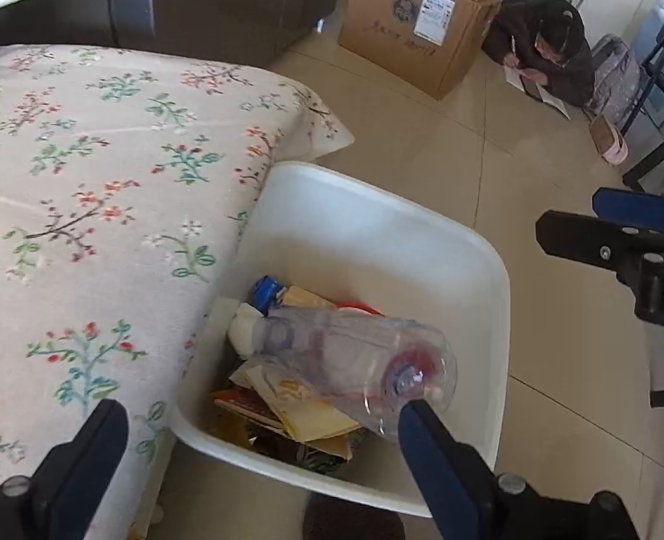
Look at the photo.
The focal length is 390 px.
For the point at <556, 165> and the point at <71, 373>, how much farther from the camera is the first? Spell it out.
Eighty-four centimetres
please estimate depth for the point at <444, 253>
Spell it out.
Thirty-three centimetres
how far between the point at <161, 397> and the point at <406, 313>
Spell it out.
Thirty centimetres
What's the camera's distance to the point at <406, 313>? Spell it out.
Forty-one centimetres
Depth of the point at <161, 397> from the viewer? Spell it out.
Fifteen centimetres
